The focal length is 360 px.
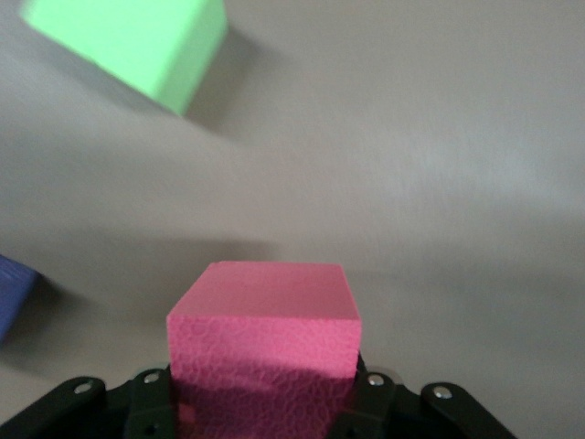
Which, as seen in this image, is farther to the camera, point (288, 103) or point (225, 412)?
point (288, 103)

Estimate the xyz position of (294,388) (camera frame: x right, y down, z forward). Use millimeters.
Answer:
(0, 52, 111)

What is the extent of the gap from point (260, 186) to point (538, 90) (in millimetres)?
194

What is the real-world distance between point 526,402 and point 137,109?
1.130 ft

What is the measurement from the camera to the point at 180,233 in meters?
0.225

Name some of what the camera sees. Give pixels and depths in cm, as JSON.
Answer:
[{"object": "red block", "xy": [263, 343], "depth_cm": 10.7}]

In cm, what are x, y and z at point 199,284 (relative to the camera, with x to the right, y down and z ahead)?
(-3.6, 2.3, 13.2)

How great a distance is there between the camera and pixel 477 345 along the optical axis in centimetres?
25.6

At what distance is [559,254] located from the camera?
251mm

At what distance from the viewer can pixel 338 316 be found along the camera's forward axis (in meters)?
0.109

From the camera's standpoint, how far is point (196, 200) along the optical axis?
223 mm

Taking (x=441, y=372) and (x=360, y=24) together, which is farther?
(x=441, y=372)

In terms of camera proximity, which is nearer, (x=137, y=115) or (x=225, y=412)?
(x=225, y=412)

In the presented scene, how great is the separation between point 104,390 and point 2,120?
0.185m

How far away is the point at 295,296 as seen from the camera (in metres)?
0.123

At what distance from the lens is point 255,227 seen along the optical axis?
22.8 cm

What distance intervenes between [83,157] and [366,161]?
0.572 ft

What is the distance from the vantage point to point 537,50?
0.228 metres
